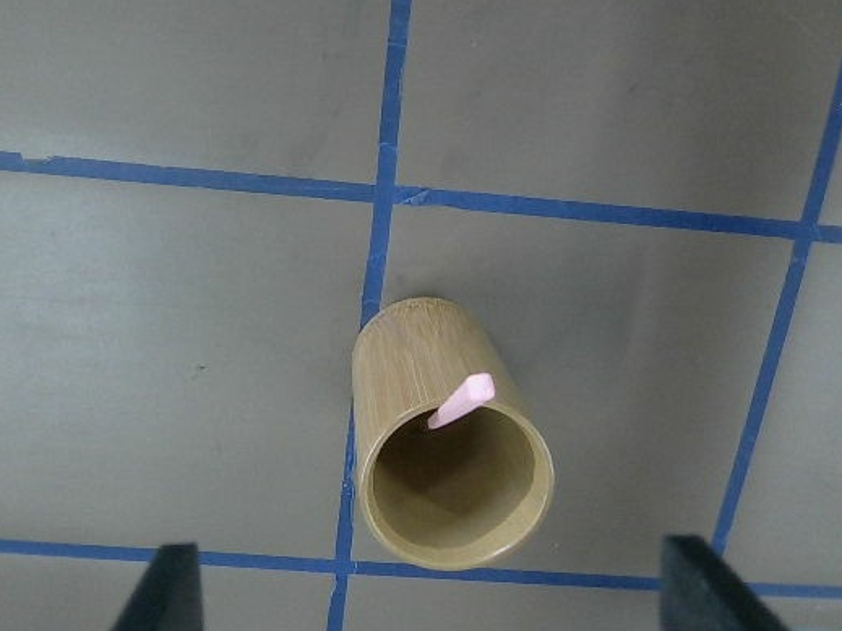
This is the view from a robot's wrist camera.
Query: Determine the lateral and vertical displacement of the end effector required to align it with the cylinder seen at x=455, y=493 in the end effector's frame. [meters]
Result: Move the gripper 0.029 meters to the right and 0.065 meters down.
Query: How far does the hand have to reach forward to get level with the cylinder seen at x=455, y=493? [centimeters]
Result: About 20.4 centimeters along the axis.
